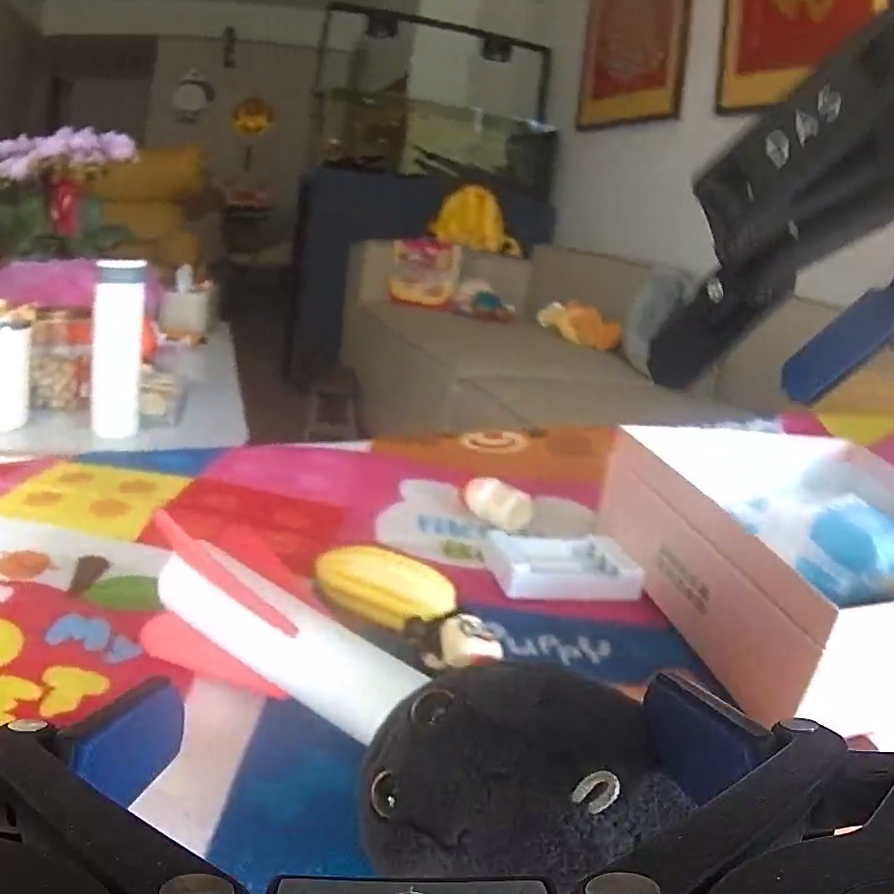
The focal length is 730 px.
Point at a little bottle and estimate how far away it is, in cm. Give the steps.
Position in the image: (497, 503)
Edge pixels: (464, 487), (531, 521)
Apparent size = sqrt((531 - 464)^2 + (521 - 487)^2) = 75 px
True size: about 4.5 cm
Distance = focal length * true size / apparent size = 730 * 4.5 / 75 = 43.8 cm
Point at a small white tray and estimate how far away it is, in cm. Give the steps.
Position in the image: (560, 566)
Edge pixels: (486, 563), (643, 571)
Apparent size = sqrt((643 - 486)^2 + (571 - 563)^2) = 157 px
True size: about 8.1 cm
Distance = focal length * true size / apparent size = 730 * 8.1 / 157 = 37.7 cm
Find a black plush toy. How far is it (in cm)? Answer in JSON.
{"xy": [503, 778], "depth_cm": 12.1}
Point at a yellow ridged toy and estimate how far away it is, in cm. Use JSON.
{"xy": [382, 584], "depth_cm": 29.6}
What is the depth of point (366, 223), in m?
2.478
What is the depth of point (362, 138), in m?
2.652
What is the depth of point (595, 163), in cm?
242.7
